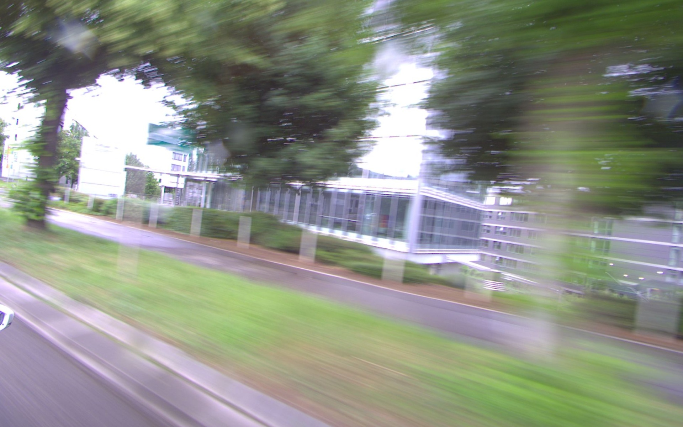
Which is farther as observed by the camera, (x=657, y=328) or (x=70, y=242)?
(x=70, y=242)

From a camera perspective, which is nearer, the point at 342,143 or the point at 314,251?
the point at 314,251

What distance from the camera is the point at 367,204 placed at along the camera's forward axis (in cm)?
2658

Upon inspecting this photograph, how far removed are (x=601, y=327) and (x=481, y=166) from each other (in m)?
4.15

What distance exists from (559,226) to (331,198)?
2708 cm

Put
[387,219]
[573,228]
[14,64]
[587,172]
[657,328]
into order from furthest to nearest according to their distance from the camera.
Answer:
[387,219] → [14,64] → [657,328] → [587,172] → [573,228]

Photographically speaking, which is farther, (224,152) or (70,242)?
(224,152)

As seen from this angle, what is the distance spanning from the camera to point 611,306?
651cm

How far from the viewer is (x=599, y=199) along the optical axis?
8.34 feet

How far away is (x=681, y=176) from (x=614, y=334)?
10.8ft

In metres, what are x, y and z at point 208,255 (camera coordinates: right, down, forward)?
(-3.58, 0.83, 9.36)

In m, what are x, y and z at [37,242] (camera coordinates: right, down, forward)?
(-6.36, 0.40, 7.32)

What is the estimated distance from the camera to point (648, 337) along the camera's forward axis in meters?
6.04

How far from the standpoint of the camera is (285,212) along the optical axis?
1246 inches

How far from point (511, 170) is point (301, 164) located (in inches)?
236

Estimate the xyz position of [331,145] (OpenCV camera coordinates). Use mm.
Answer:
(-419, -2595, 12105)

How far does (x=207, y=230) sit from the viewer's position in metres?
12.6

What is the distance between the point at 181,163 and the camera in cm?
544

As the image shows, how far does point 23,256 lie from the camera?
594 cm

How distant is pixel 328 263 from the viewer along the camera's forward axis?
9847mm

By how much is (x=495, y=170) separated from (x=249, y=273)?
19.4 feet

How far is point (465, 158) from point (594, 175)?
22.8ft

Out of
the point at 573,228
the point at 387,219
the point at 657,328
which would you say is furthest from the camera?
the point at 387,219
